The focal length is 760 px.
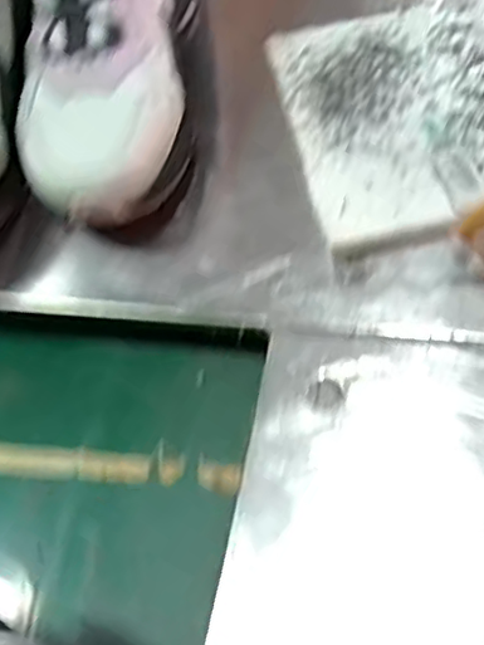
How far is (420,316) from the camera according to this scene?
15.37 inches

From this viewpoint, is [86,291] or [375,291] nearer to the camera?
[375,291]

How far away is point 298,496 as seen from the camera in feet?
1.189

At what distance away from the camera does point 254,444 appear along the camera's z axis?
37.5cm

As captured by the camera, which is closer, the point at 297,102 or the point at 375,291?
the point at 375,291

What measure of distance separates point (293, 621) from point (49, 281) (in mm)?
236

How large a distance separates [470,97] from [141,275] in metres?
0.211

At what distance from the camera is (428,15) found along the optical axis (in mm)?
458

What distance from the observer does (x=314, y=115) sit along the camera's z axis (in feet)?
1.462

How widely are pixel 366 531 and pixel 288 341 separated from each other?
4.15 inches

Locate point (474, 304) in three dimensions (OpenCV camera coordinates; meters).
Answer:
(0.119, -0.009, 0.379)

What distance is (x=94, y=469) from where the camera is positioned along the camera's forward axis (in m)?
0.422

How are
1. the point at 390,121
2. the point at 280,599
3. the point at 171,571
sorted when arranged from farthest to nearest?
the point at 390,121 → the point at 171,571 → the point at 280,599

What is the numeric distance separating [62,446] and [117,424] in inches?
1.30

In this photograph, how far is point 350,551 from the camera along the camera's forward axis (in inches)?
13.77

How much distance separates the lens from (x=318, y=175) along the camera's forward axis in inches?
16.77

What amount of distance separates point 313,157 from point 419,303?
0.104 m

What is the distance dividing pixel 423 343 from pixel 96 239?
19.8 centimetres

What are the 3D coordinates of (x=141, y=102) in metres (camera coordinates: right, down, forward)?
(-0.051, -0.115, 0.422)

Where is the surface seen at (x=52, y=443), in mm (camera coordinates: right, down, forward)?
(-104, 68, 438)

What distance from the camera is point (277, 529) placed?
14.01 inches

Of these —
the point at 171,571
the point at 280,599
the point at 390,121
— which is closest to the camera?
the point at 280,599

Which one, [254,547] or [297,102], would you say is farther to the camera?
[297,102]
